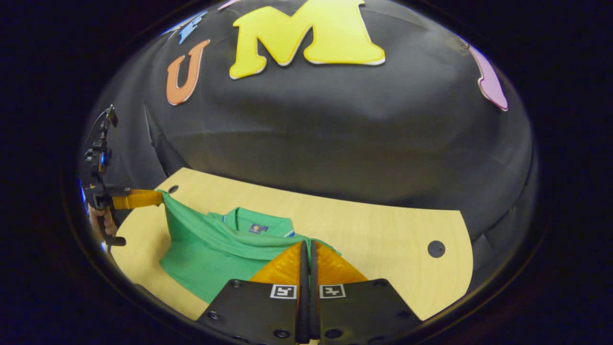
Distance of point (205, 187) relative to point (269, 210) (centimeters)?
around 27.8 cm
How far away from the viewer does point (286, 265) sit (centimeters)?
around 9.2 cm
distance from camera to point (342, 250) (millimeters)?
around 257 mm
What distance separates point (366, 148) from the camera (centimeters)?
around 28.3 cm
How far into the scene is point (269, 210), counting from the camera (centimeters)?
around 36.2 cm
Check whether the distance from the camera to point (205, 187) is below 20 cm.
no
